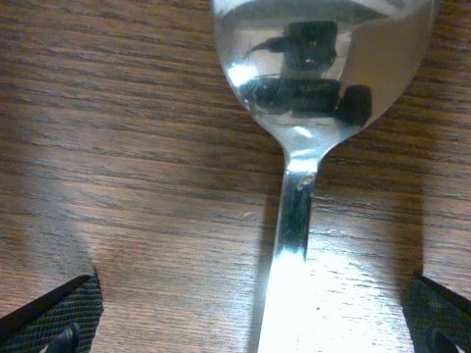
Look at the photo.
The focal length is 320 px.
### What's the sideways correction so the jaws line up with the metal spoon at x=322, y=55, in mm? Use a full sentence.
Centering the tool tip on the metal spoon at x=322, y=55 calls for a sideways translation of 15 millimeters to the right.

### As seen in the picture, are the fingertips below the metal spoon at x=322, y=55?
Yes.

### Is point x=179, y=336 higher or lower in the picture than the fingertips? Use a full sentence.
In the picture, point x=179, y=336 appears lower than the fingertips.

